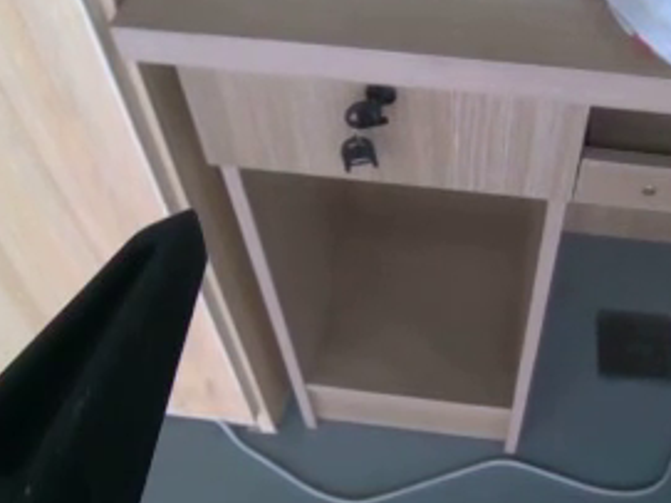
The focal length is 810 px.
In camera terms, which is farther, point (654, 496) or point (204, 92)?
point (654, 496)

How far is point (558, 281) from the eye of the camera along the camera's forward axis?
1.19 meters

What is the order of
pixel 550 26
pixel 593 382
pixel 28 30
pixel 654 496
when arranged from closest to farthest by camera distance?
pixel 550 26, pixel 28 30, pixel 654 496, pixel 593 382

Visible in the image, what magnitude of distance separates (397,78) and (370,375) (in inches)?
21.47

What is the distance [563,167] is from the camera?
1.917 feet

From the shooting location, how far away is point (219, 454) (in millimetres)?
1098

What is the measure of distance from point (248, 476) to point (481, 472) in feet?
0.99

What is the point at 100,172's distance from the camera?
677 mm

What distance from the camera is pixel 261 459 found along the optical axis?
1.09 meters

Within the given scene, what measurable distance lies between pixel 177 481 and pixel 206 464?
0.04 metres

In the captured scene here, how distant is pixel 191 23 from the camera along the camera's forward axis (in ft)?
1.80

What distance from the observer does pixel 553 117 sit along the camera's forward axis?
1.791ft

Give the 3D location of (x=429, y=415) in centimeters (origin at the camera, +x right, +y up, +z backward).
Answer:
(11.9, -20.6, -101.5)

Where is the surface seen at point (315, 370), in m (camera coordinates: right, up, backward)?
(-0.022, -0.148, -1.017)

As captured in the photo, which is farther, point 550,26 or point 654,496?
point 654,496

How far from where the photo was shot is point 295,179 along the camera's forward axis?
843 millimetres

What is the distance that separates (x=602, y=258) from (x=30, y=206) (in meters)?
0.81

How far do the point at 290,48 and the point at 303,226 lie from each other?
0.38 metres

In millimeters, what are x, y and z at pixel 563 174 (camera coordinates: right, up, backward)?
(169, 56, -592)

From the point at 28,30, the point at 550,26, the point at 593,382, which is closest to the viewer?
the point at 550,26

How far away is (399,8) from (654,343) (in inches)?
29.73

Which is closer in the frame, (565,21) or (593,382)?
(565,21)

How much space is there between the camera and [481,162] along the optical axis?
59.5 centimetres
